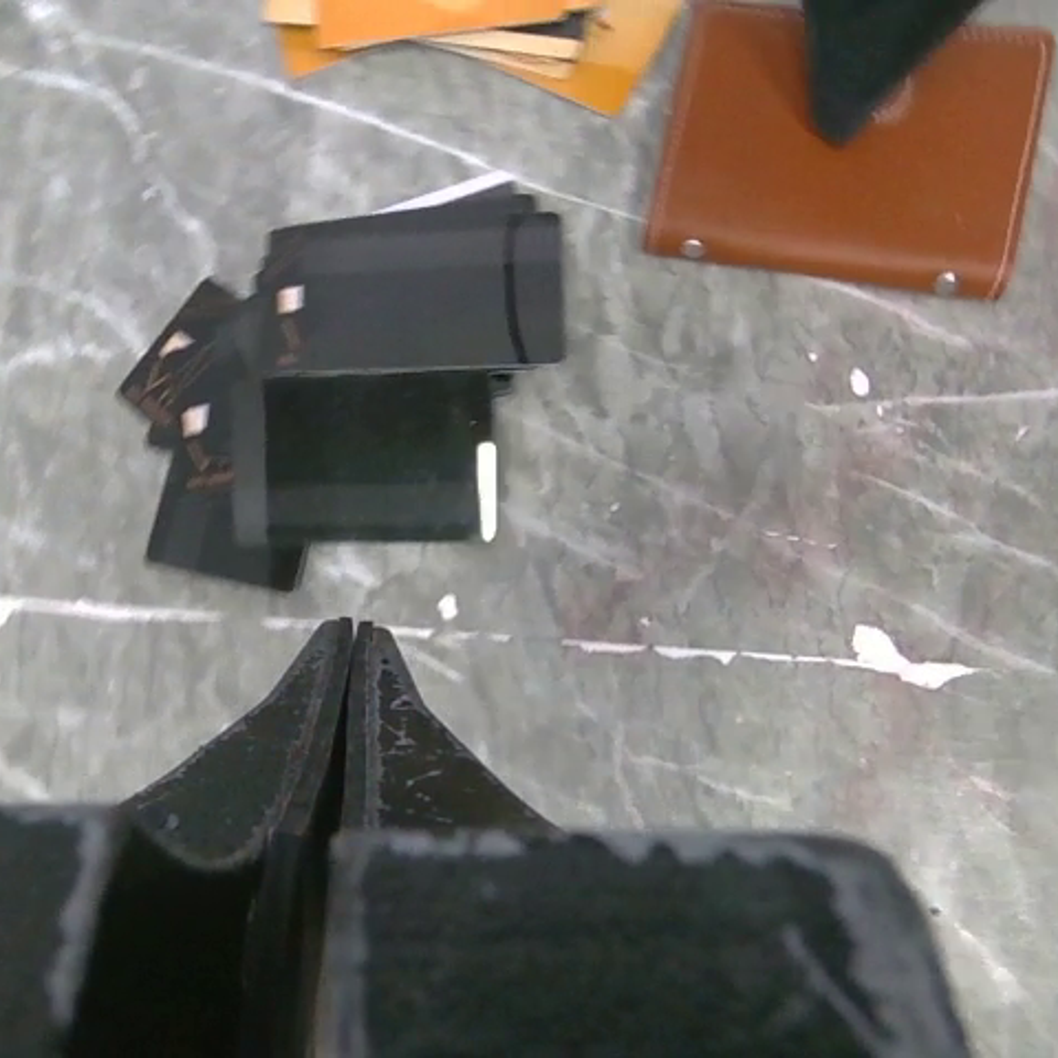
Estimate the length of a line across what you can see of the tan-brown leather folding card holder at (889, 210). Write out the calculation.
Physical size ~ 10.5 cm
Opposite edges: (670, 117), (1030, 167)
Apparent size = sqrt((1030 - 670)**2 + (167 - 117)**2) = 363 px
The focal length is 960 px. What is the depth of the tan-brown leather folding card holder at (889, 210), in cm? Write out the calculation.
Depth = focal length * physical size / apparent size = 960 * 10.5 / 363 = 27.8 cm
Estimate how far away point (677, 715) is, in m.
0.284
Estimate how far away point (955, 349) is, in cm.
28.3
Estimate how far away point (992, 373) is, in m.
0.280
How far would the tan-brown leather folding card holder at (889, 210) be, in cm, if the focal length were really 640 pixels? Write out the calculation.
Depth = focal length * physical size / apparent size = 640 * 10.5 / 363 = 18.5 cm
